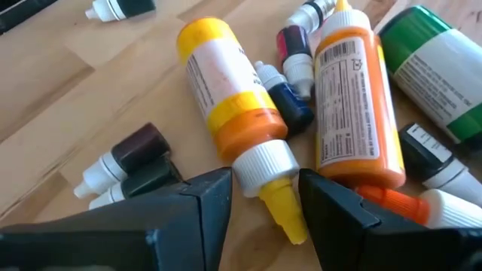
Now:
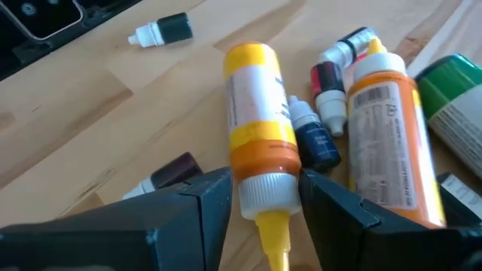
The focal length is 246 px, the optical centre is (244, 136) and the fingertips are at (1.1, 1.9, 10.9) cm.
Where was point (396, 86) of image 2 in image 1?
[361, 41]
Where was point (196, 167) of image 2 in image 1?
[160, 136]
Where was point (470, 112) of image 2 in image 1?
[432, 61]
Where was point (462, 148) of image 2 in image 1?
[424, 98]
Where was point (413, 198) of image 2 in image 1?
[376, 148]
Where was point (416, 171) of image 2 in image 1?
[380, 121]
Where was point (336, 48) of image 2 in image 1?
[302, 12]
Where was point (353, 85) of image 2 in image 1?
[319, 44]
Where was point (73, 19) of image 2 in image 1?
out of view
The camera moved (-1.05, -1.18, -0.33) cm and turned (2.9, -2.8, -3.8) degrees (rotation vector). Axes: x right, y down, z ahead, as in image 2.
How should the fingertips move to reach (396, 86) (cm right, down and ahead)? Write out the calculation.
Match in image 1: (361, 41)
Lens distortion: small
With the camera's turn undone = (361, 41) rotated by (-2.9, 2.8, 3.8) degrees = (380, 61)
Shift in y = 61 - 86 = -25 px
Pixels from centre = 61 - 136 = -75 px
Depth = (focal length * move down - pixels from centre * move ahead) / shift = (246 * (-1.18) - (-75) * (-0.33)) / (-25) = (-290.28 - 24.75) / (-25) = -315.03 / (-25) = 12.6 cm
Right of the camera = (x - centre x) * depth / focal length = (396 - 244) * 12.6 / 246 = 7.8 cm
Down from the camera = (y - centre y) * depth / focal length = (86 - 136) * 12.6 / 246 = -2.6 cm
Offset = (right, down, depth) - fingertips = (7.8, -2.6, 12.6) - (1.1, 1.9, 10.9) = (6.7, -4.5, 1.7) cm
Is that point where the fingertips would close? no
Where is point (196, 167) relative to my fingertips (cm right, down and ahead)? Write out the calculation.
Match in image 1: (160, 136)
Lens distortion: small
With the camera's turn undone = (160, 136) rotated by (-2.9, 2.8, 3.8) degrees = (173, 143)
Shift in y = 143 - 167 = -24 px
Pixels from centre = 143 - 136 = 7 px
Depth = (focal length * move down - pixels from centre * move ahead) / shift = (246 * (-1.18) - 7 * (-0.33)) / (-24) = (-290.28 - (-2.31)) / (-24) = -287.97 / (-24) = 12.0 cm
Right of the camera = (x - centre x) * depth / focal length = (196 - 244) * 12.0 / 246 = -2.3 cm
Down from the camera = (y - centre y) * depth / focal length = (167 - 136) * 12.0 / 246 = 1.5 cm
Offset = (right, down, depth) - fingertips = (-2.3, 1.5, 12.0) - (1.1, 1.9, 10.9) = (-3.4, -0.4, 1.1) cm
Is that point where the fingertips would close? maybe
